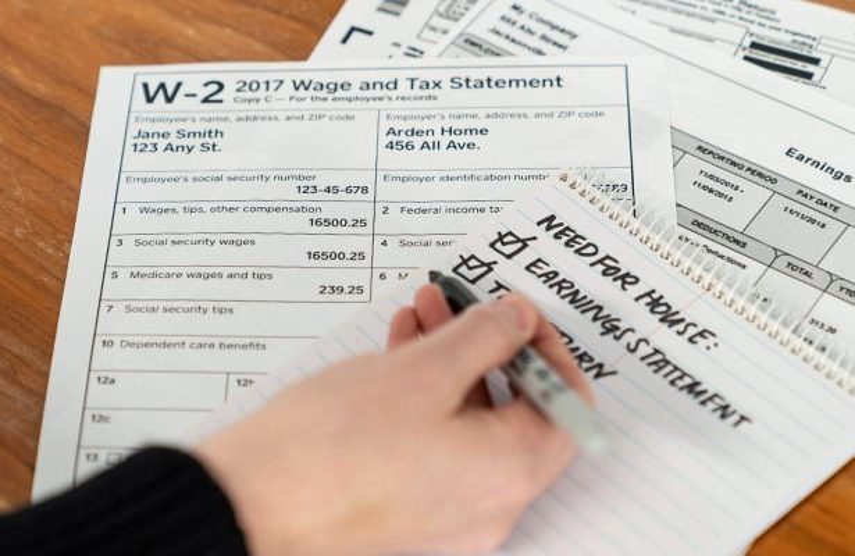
[request] How far away does the point at (54, 120) sit from the point where this was shot? Measure in cm. Digits only.
[reply] 63.9
[request] What's the camera's distance to the printed tax document near (296, 214)? Measure in cm. Digits only.
[reply] 59.7
[request] i need the depth for the black marker pen near (537, 380)
Measure in cm. Digits only.
[reply] 48.3
[request] what depth is the point at (294, 458) at
Measure in cm. Digits only.
[reply] 46.2
